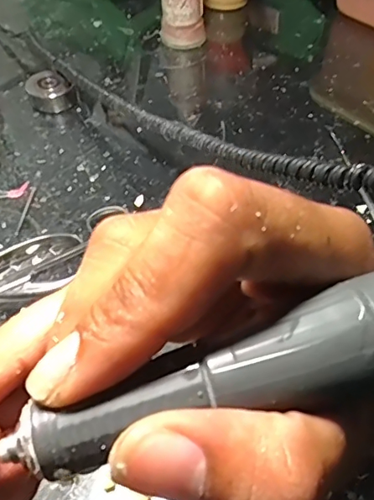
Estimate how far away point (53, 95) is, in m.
0.406
